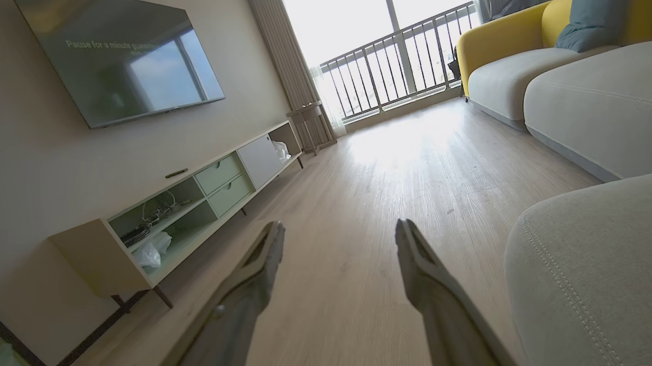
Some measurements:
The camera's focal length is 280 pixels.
From the lens, the spot at [453, 17] is about 3.00 metres away.
Measured point to point, the spot at [533, 280] and the spot at [116, 19] are 2.32 metres apart.
The real-world distance between the spot at [89, 233] and the spot at [453, 17] is approximately 3.63 metres.
Going straight from the spot at [617, 194] to the spot at [87, 36] covers 2.19 metres.
The spot at [87, 36] appears at a camera distance of 1.50 metres.
As far as I can tell, the spot at [617, 194] is 0.36 metres from the camera.
Relative to the camera, the spot at [533, 280] sits at a depth of 0.38 metres.
